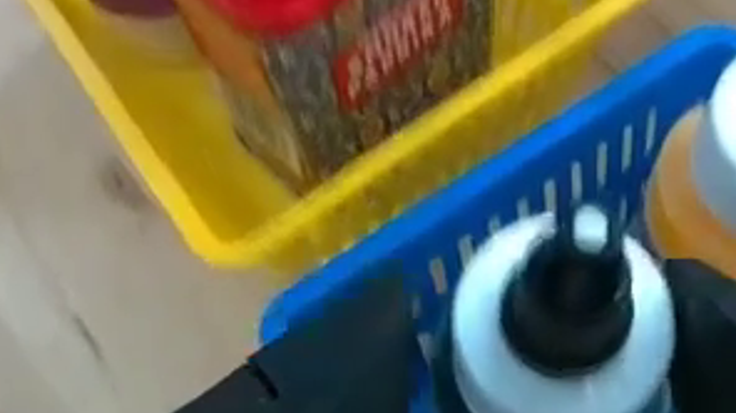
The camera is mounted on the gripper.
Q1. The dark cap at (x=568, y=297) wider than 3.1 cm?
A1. nope

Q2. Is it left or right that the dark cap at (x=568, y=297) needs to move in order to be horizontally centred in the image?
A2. left

